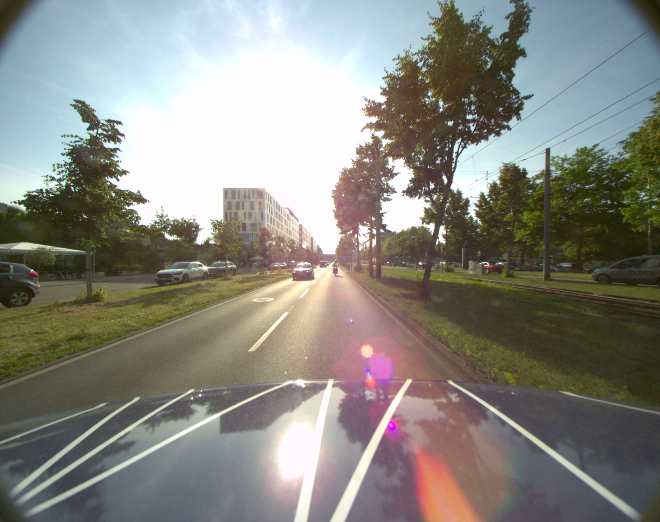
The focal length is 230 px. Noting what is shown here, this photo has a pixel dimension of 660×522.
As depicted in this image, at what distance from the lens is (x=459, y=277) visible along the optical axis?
769 inches

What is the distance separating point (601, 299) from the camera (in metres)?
8.96

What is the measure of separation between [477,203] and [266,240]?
22.3 metres

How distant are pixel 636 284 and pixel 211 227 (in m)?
27.2

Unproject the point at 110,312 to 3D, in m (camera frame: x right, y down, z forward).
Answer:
(-7.25, 1.61, 7.60)

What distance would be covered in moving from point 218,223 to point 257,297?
10216mm

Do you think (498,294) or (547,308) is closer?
(547,308)

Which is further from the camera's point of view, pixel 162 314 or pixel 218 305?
pixel 218 305

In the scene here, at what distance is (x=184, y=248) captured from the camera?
44.0m

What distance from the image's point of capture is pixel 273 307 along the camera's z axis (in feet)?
28.9

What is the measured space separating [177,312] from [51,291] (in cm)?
1257

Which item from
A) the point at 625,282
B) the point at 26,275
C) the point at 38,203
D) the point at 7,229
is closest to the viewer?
the point at 38,203

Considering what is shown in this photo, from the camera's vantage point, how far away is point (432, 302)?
26.6 ft

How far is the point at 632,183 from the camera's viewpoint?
964 inches

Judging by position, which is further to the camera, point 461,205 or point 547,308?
point 461,205

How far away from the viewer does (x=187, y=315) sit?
737cm

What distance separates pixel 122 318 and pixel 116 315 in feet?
1.95

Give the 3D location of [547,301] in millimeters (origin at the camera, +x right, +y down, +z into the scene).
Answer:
(7971, 1380, 8555)

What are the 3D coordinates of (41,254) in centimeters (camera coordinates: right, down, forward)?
(-2217, -67, 1776)

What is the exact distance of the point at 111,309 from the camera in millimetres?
7950

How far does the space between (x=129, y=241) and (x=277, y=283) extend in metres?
28.1

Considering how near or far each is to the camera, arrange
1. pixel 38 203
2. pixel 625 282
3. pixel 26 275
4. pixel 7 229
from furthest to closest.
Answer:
pixel 7 229
pixel 625 282
pixel 26 275
pixel 38 203

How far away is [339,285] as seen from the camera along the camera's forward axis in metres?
15.6
